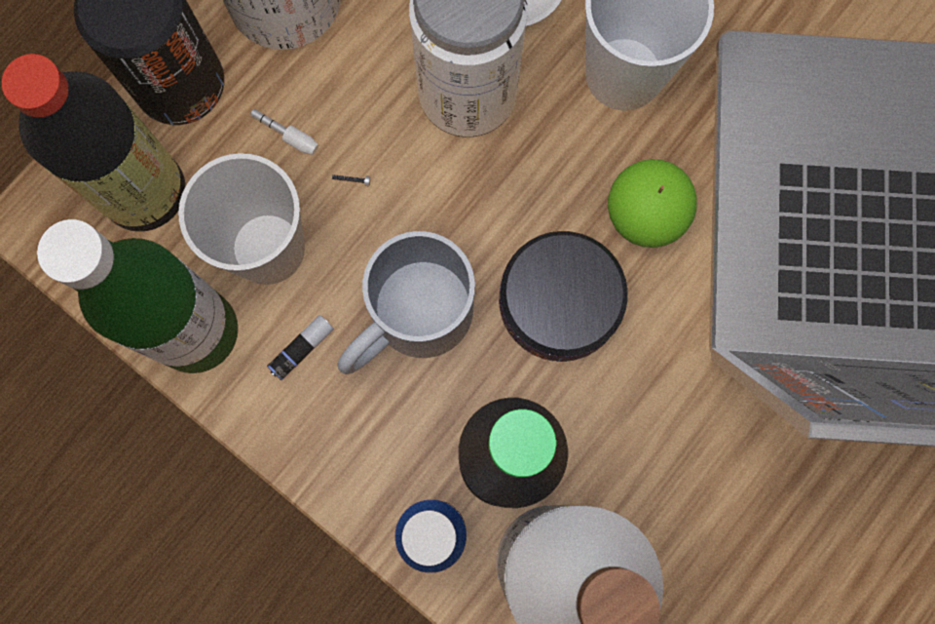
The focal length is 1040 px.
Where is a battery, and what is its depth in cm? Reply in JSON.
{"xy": [300, 347], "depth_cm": 70.0}
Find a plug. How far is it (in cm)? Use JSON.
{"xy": [288, 134], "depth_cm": 72.9}
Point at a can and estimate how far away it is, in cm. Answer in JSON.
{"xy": [562, 295], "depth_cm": 68.6}
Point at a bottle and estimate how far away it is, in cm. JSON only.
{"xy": [579, 568], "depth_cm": 44.5}
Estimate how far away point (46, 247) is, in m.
0.49
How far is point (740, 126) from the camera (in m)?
0.73
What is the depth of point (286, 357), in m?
0.70
